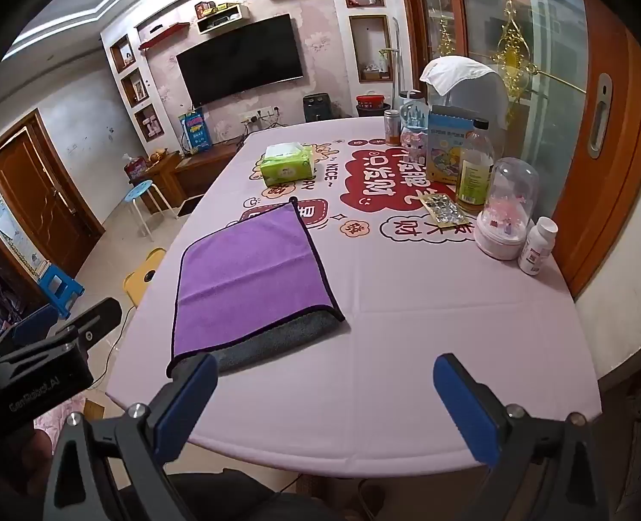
nearer of pixel (253, 422) and pixel (207, 119): Pixel (253, 422).
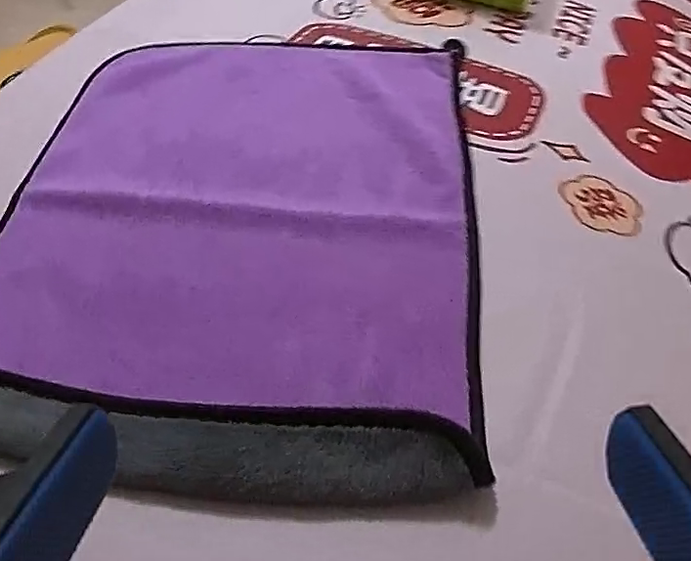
nearer of pixel (457, 150) and pixel (277, 535): Pixel (277, 535).
